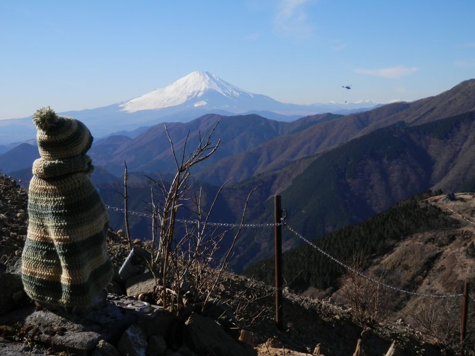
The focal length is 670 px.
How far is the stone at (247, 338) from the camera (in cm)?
410.0
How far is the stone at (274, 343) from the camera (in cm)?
420.0
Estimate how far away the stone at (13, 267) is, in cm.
175.0
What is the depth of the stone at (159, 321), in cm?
145.0
